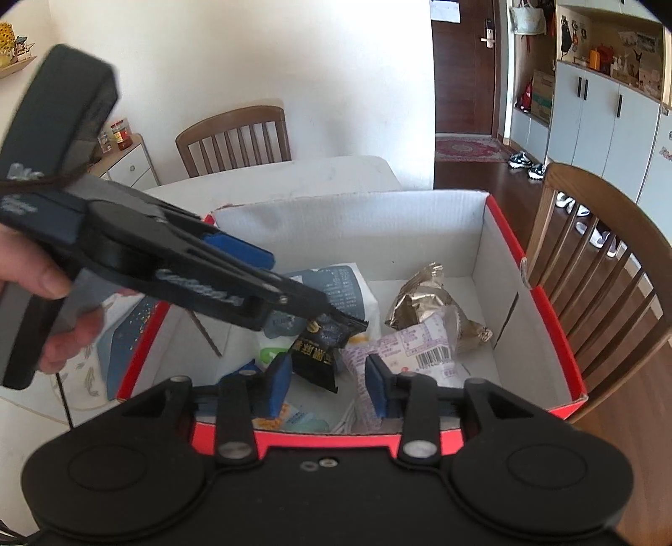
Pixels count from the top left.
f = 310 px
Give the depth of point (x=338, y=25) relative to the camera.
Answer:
856 millimetres
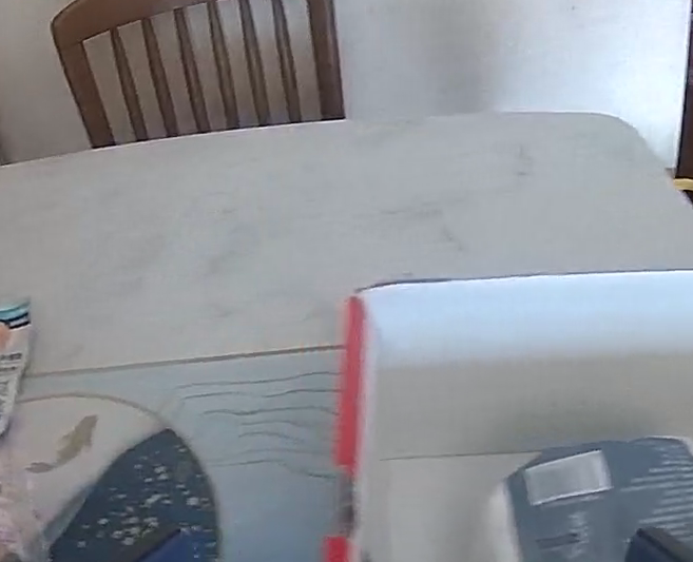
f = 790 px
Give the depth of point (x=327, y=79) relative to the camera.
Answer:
1274 millimetres
